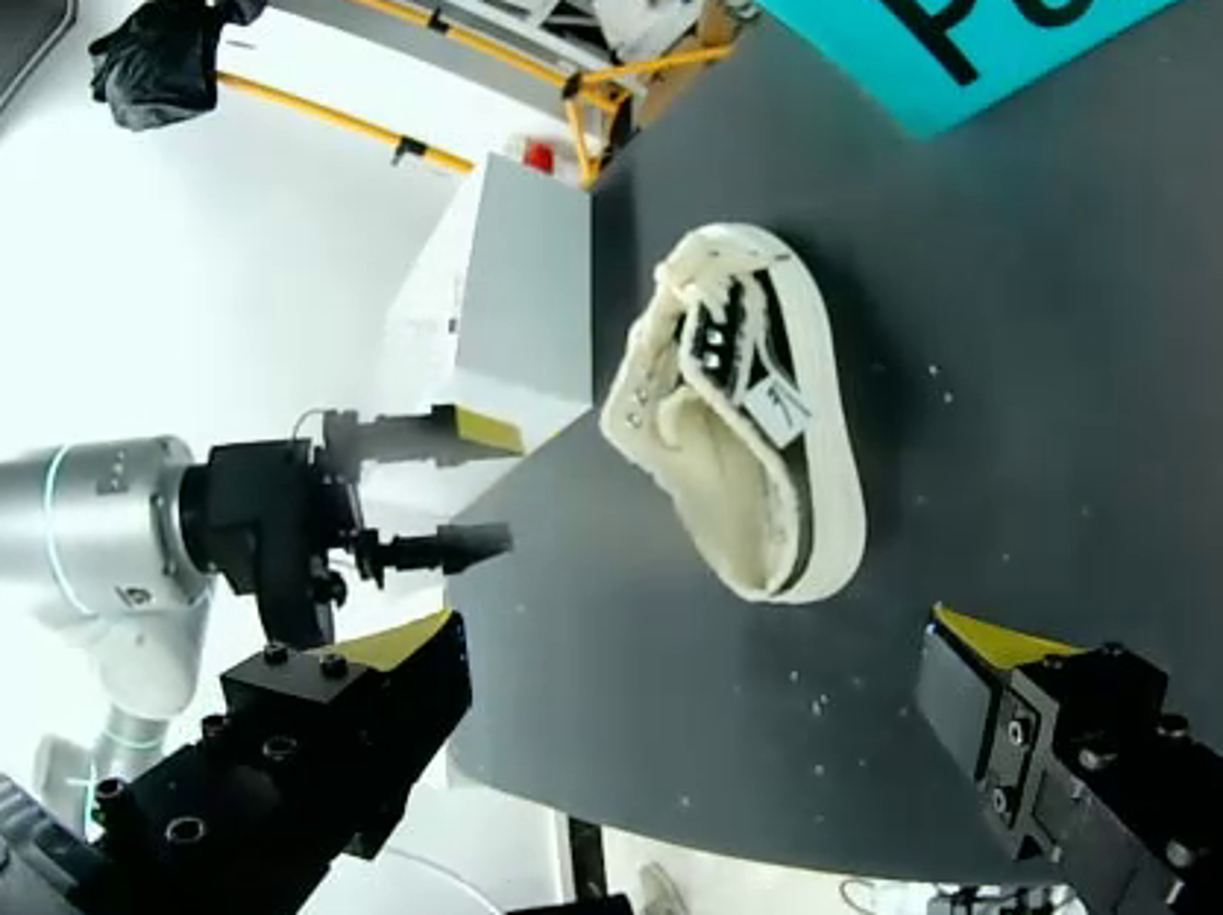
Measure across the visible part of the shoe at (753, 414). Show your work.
Real size ≈ 13.1 cm
Opposite edges: (609, 442), (839, 398)
Apparent size = sqrt((839 - 609)^2 + (442 - 398)^2) = 234 px
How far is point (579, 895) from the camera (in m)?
1.384
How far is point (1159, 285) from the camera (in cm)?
21.8
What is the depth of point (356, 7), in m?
1.633
